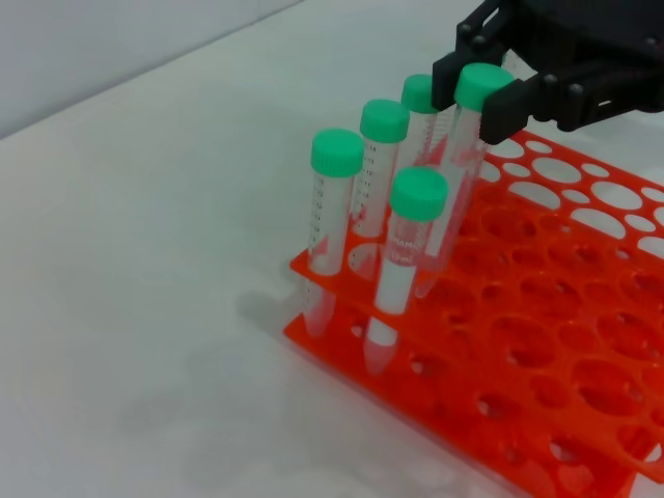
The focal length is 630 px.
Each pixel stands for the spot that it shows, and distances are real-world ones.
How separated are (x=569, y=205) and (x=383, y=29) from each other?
0.352 m

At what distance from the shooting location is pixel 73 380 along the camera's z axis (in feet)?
0.938

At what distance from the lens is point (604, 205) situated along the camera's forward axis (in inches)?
13.82

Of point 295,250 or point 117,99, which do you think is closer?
point 295,250

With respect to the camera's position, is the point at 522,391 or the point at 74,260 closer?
the point at 522,391

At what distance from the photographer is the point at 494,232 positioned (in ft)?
1.084

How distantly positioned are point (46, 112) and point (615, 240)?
0.383m

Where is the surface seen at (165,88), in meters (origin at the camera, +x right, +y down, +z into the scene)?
(-0.123, -0.126, 0.489)

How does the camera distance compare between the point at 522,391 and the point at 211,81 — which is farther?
the point at 211,81

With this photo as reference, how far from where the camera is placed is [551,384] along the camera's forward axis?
252 mm

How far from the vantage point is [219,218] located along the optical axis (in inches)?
15.06

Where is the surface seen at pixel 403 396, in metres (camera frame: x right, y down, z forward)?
(0.035, 0.066, 0.289)

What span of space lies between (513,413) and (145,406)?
0.165 metres

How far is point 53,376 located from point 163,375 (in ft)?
0.156

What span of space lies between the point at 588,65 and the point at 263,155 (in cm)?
24.7

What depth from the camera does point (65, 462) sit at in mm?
257

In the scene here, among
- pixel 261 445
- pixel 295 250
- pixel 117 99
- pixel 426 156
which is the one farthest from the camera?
pixel 117 99

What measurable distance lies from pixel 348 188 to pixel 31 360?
166mm

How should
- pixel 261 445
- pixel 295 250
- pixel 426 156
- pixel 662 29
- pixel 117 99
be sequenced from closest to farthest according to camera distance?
pixel 662 29 < pixel 261 445 < pixel 426 156 < pixel 295 250 < pixel 117 99

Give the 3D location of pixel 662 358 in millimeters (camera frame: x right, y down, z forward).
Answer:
(147, 47, 279)

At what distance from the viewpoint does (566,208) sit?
0.349m

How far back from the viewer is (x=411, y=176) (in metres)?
0.232

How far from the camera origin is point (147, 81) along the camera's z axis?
0.494 m
